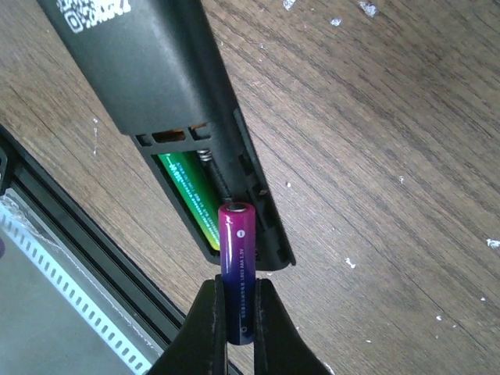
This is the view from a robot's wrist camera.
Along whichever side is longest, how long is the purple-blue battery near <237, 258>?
~0.042 m
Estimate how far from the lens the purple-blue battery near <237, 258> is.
~0.083 m
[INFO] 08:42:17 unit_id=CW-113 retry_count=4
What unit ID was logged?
The logged unit ID is CW-113.
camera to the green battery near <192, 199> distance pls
~0.094 m
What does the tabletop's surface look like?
It has a brown wood-grain pattern with scattered pale flecks.
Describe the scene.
A black remote with its battery compartment open lies over a brown wood-grain surface. A green battery sits inside, and a dark gripper holds a purple and blue battery at the compartment. A black frame edge with a pale panel is at the lower left.
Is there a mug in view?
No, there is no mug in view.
